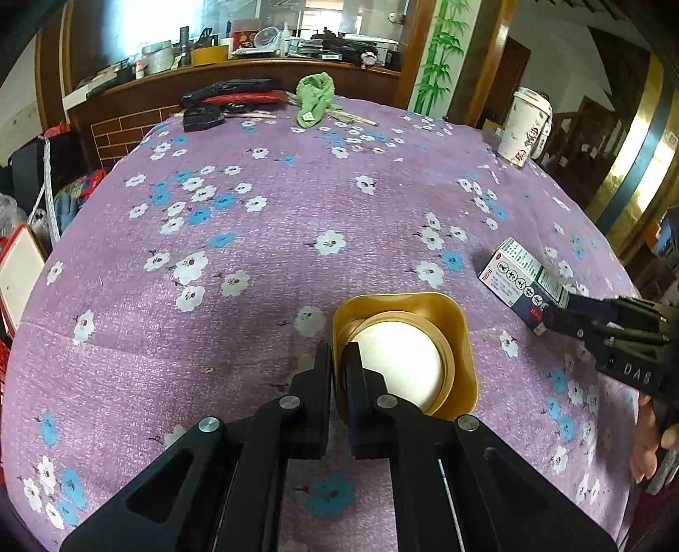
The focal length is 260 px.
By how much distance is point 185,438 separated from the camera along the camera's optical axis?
0.056 m

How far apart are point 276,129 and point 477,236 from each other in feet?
0.990

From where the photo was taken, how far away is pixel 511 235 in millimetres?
253

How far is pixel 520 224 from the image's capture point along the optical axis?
275 millimetres

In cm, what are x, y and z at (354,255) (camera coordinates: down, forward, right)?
(-1.9, 18.7, 1.2)

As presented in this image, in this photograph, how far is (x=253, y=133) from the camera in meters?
0.307

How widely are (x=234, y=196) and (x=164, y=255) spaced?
0.084 m

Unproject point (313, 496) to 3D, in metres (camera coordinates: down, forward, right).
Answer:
(0.100, 0.091, -0.011)

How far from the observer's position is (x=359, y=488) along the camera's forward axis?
0.314 feet

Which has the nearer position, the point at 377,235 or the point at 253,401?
the point at 253,401

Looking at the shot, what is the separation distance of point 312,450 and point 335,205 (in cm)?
19.3

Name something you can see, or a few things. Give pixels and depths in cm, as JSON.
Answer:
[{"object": "purple flowered tablecloth", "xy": [254, 237], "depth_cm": 18.3}, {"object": "box", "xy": [520, 284], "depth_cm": 16.7}, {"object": "yellow plastic cup", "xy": [407, 352], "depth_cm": 12.4}]

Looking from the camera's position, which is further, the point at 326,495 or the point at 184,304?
the point at 184,304

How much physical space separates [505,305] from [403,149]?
10.66 inches

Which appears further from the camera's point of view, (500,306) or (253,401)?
(500,306)

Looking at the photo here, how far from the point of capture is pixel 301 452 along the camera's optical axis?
6.6 cm

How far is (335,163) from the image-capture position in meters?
0.271

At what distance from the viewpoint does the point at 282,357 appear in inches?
5.25
